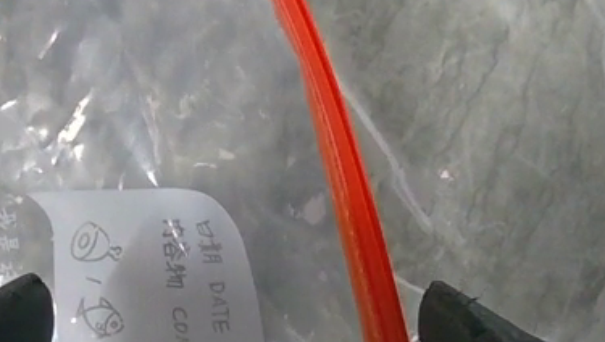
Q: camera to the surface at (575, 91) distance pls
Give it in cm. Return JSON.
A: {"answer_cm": 20.4}
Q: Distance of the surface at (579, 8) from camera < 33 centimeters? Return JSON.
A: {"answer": true}
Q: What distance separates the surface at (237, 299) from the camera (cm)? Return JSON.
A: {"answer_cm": 19.1}
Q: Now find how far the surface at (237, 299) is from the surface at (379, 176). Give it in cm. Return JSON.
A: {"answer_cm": 5.2}
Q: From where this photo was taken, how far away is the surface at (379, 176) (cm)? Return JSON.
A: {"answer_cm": 19.7}
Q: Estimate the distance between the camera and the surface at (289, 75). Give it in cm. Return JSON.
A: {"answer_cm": 19.5}
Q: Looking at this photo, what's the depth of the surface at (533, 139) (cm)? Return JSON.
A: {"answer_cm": 20.2}
